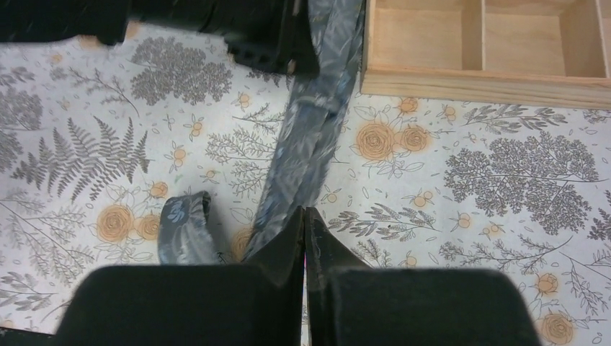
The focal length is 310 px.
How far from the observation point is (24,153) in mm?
350

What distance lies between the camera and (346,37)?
1.177ft

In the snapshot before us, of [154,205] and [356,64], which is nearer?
[154,205]

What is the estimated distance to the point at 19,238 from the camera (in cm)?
32.8

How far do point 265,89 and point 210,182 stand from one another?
121 millimetres

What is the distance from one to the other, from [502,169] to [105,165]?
0.428 m

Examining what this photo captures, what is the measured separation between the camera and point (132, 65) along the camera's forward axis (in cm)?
37.0

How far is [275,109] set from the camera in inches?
13.74

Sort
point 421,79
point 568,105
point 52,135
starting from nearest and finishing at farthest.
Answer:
1. point 421,79
2. point 568,105
3. point 52,135

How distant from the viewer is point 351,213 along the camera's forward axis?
319mm

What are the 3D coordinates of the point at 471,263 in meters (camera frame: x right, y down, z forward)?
(0.159, 0.085, 0.303)

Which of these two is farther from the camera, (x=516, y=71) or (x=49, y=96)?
(x=49, y=96)

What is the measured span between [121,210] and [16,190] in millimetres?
126

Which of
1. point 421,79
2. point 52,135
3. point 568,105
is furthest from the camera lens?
point 52,135

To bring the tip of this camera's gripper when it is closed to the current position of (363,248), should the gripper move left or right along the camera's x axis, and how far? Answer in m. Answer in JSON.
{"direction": "right", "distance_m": 0.056}

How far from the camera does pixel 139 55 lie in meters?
0.373

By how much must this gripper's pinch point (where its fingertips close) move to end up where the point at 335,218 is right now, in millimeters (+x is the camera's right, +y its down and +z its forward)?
(28, 25, 169)

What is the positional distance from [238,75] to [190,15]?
0.155m

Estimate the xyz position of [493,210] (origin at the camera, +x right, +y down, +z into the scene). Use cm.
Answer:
(18.7, 3.5, 31.3)

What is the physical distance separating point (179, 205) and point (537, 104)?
387 millimetres

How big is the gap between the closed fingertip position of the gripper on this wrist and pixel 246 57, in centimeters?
19.3

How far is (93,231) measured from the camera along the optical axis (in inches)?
12.86

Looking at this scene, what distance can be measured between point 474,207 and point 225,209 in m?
0.255

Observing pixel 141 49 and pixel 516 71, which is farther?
pixel 141 49

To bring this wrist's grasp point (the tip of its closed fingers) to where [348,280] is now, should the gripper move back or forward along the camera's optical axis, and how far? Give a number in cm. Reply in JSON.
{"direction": "back", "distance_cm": 11.6}

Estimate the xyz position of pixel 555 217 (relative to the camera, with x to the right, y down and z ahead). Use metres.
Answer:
(0.248, 0.041, 0.309)

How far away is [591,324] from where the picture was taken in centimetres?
28.6
